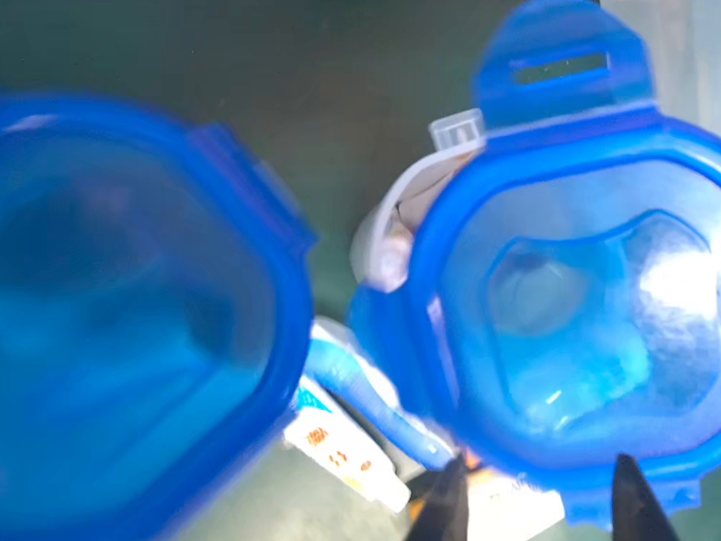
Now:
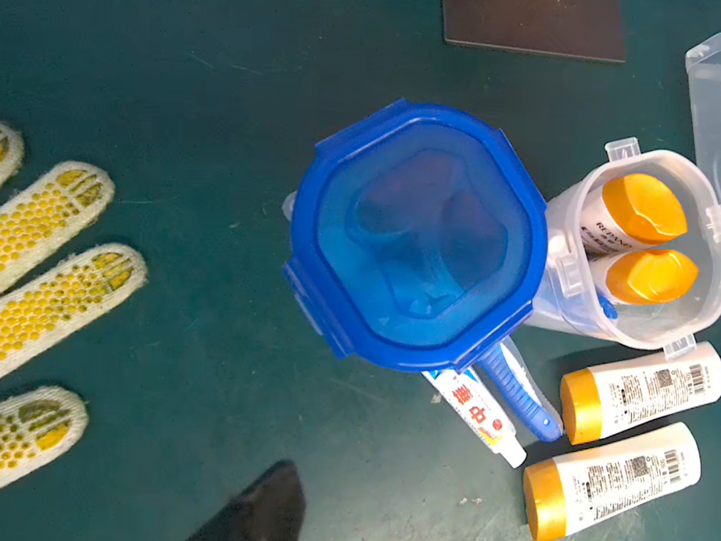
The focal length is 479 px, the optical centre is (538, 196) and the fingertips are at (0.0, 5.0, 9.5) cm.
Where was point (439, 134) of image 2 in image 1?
[78, 151]
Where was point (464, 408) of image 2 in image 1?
[320, 453]
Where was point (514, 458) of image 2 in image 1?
[394, 500]
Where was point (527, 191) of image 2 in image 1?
[273, 225]
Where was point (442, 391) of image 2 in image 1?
[291, 438]
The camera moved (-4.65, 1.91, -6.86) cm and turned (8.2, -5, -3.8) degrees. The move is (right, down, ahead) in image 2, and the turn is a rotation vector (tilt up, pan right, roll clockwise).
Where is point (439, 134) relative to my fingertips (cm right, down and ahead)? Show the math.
In image 1: (78, 151)
Lens distortion: small
With the camera's turn undone = (78, 151) rotated by (-8.2, 5, 3.8) degrees = (156, 194)
Shift in x = 156 - 439 = -283 px
Pixels from centre = 156 - 538 = -382 px
Depth = (focal length * move right - pixels from centre * move ahead) / shift = (479 * (-4.65) - (-382) * (-6.86)) / (-283) = (-2227.35 - 2620.52) / (-283) = -4847.87 / (-283) = 17.1 cm
Right of the camera = (x - centre x) * depth / focal length = (439 - 538) * 17.1 / 479 = -3.5 cm
Down from the camera = (y - centre y) * depth / focal length = (134 - 196) * 17.1 / 479 = -2.2 cm
Offset = (right, down, depth) - fingertips = (-3.5, -2.2, 17.1) - (0.0, 5.0, 9.5) = (-3.5, -7.2, 7.6) cm
Between the fingers? no
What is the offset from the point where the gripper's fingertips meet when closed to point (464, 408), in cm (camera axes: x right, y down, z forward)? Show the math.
In image 1: (320, 453)
Lens distortion: small
With the camera's turn undone = (320, 453) rotated by (-8.2, 5, 3.8) degrees = (332, 522)
Shift in x = 332 - 464 = -132 px
Pixels from centre = 332 - 538 = -206 px
Depth = (focal length * move right - pixels from centre * move ahead) / shift = (479 * (-4.65) - (-206) * (-6.86)) / (-132) = (-2227.35 - 1413.16) / (-132) = -3640.51 / (-132) = 27.6 cm
Right of the camera ≈ -4.2 cm
Down from the camera ≈ 11.3 cm
Offset = (right, down, depth) - fingertips = (-4.2, 11.3, 27.6) - (0.0, 5.0, 9.5) = (-4.2, 6.3, 18.1) cm
Between the fingers? no
